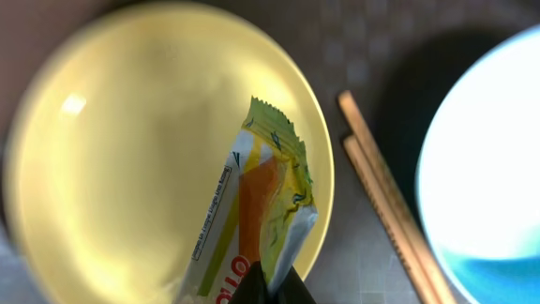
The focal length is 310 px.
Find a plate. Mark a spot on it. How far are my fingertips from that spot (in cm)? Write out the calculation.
Where the fingertips would meet: pixel (265, 277), depth ≈ 9.5 cm
Plate: pixel (140, 93), depth ≈ 18.2 cm
Forward = object depth - fingertip depth = 18.2 - 9.5 = 8.7 cm
Right of the fingertips ≈ -7.6 cm
Down from the fingertips ≈ -7.9 cm
Straight-line distance = √(forward² + right² + down²) = √(8.7² + (-7.6)² + (-7.9)²) = 14.0 cm
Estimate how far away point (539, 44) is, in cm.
11.5
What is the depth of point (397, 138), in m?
0.163
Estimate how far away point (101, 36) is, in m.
0.171
